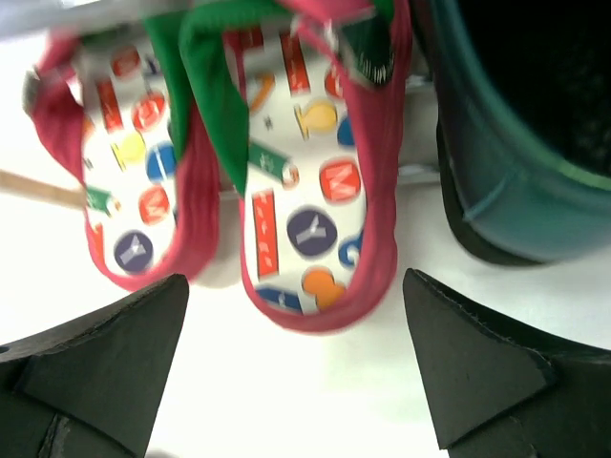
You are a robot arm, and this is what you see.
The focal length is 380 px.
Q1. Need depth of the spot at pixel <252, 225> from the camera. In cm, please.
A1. 19.6 cm from the camera.

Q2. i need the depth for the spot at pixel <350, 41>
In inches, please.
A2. About 6.0 in from the camera.

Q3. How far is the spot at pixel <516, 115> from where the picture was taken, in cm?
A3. It's about 11.9 cm away.

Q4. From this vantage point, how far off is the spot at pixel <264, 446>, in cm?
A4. Estimated at 24.5 cm.

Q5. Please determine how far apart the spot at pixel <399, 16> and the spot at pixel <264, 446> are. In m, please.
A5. Looks like 0.270 m.

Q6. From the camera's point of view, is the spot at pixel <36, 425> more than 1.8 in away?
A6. Yes

